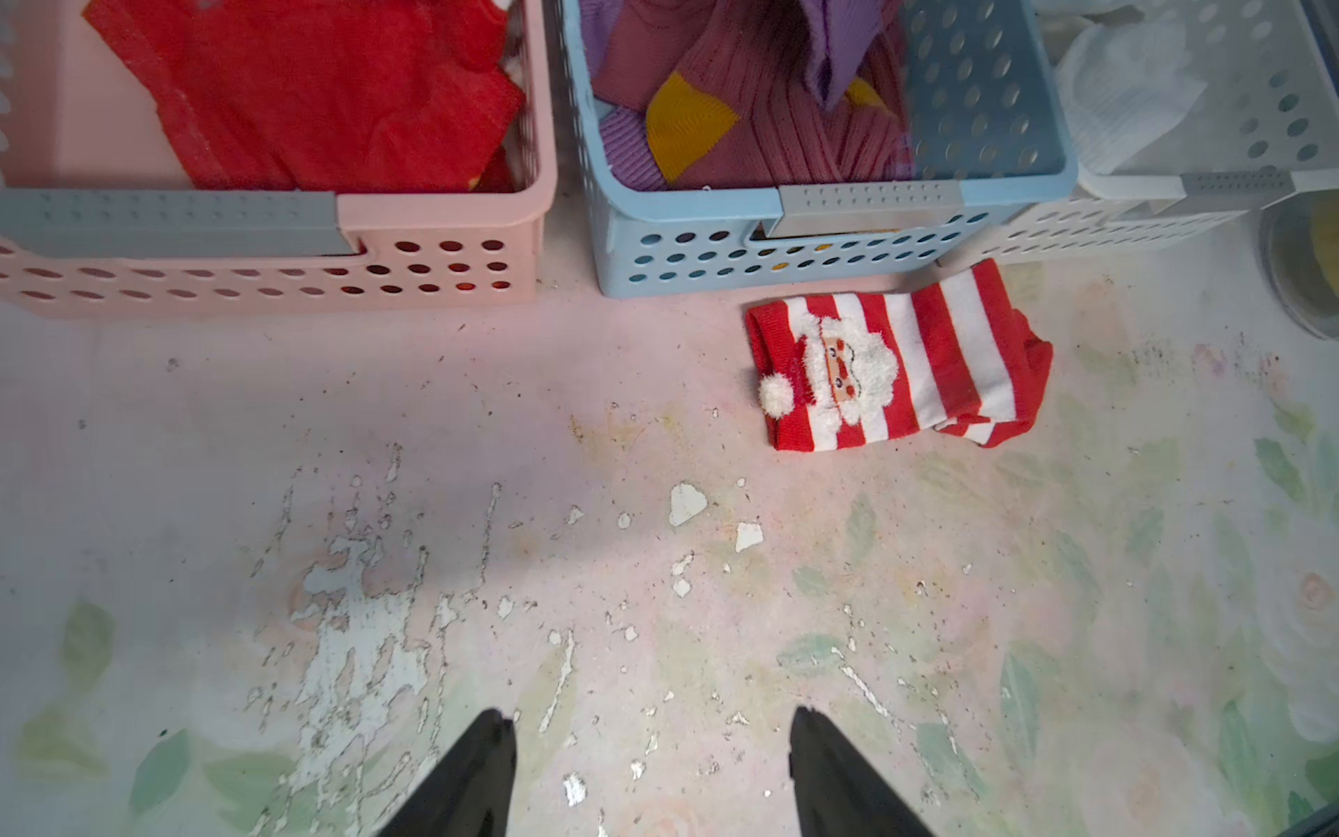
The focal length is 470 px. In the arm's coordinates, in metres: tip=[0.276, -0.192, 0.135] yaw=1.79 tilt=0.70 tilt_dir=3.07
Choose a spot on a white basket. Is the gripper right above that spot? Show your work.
White basket: pixel (1178, 178)
Where the gripper would land: (592, 622)
Error right in the image ≈ 0.256 m
Error up in the image ≈ 0.187 m
Image right, in the arm's axes = (cos(yaw), sin(yaw)) = (cos(1.79), sin(1.79)) = (-0.217, 0.976)
Image up, in the arm's axes = (-sin(yaw), cos(yaw)) = (-0.976, -0.217)
Move = error right × image right + error up × image up = 0.256 × (-0.217, 0.976) + 0.187 × (-0.976, -0.217) = (-0.238, 0.209) m
New position = tip + move = (0.276, -0.192) + (-0.238, 0.209) = (0.038, 0.017) m
Length of the move = √((-0.238)² + 0.209²) = 0.317 m
Lined up (within 0.02 m)? 0.317 ≥ 0.02, so no
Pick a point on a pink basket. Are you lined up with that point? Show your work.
Pink basket: pixel (406, 259)
Where the gripper would land: (592, 622)
Error right in the image ≈ -0.077 m
Error up in the image ≈ 0.130 m
Image right, in the arm's axes = (cos(yaw), sin(yaw)) = (cos(1.79), sin(1.79)) = (-0.217, 0.976)
Image up, in the arm's axes = (-sin(yaw), cos(yaw)) = (-0.976, -0.217)
Move = error right × image right + error up × image up = -0.077 × (-0.217, 0.976) + 0.130 × (-0.976, -0.217) = (-0.110, -0.103) m
New position = tip + move = (0.276, -0.192) + (-0.110, -0.103) = (0.166, -0.295) m
Length of the move = √((-0.110)² + (-0.103)²) = 0.151 m
Lined up (within 0.02 m)? 0.151 ≥ 0.02, so no
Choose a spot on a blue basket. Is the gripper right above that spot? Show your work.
Blue basket: pixel (959, 201)
Where the gripper would land: (592, 622)
Error right in the image ≈ 0.131 m
Error up in the image ≈ 0.155 m
Image right, in the arm's axes = (cos(yaw), sin(yaw)) = (cos(1.79), sin(1.79)) = (-0.217, 0.976)
Image up, in the arm's axes = (-sin(yaw), cos(yaw)) = (-0.976, -0.217)
Move = error right × image right + error up × image up = 0.131 × (-0.217, 0.976) + 0.155 × (-0.976, -0.217) = (-0.180, 0.094) m
New position = tip + move = (0.276, -0.192) + (-0.180, 0.094) = (0.096, -0.098) m
Length of the move = √((-0.180)² + 0.094²) = 0.203 m
Lined up (within 0.02 m)? 0.203 ≥ 0.02, so no
